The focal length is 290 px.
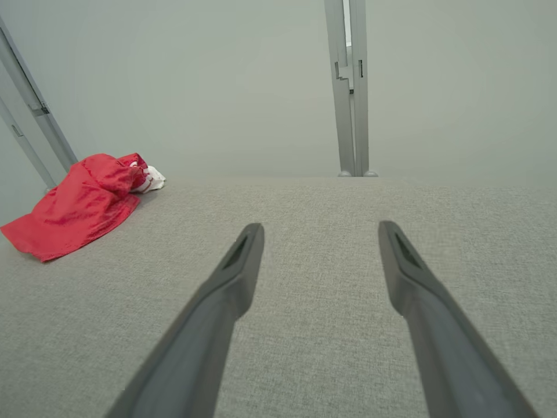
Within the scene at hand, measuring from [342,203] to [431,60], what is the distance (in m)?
0.416

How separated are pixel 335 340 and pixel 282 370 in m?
0.042

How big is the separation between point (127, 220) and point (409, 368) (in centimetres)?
40.6

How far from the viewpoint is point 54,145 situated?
3.449ft

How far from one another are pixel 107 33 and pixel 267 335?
0.896 m

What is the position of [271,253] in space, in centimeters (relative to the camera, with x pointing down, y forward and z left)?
(4.7, 30.1, 0.8)

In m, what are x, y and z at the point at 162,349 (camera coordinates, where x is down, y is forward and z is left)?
(0.030, 0.064, 0.025)

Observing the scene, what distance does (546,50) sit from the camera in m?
0.463

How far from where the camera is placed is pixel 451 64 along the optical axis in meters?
0.536

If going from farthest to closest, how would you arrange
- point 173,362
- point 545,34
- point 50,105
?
point 50,105
point 545,34
point 173,362

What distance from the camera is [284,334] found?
0.721ft

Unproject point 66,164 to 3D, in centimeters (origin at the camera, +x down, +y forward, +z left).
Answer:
(-16.2, 110.5, 77.5)

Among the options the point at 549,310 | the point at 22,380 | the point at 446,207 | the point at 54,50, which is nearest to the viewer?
the point at 549,310

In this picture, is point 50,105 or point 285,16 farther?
point 50,105

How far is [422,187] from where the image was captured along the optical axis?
14.61 inches

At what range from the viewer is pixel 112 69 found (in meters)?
0.829

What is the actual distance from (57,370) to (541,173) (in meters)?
0.870

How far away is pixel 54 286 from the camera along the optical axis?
0.336 metres

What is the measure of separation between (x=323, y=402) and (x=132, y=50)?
0.904m

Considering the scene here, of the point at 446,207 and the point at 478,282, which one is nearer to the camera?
the point at 478,282

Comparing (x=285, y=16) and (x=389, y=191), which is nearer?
(x=389, y=191)

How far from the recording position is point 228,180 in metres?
0.514

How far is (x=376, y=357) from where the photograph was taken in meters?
0.190
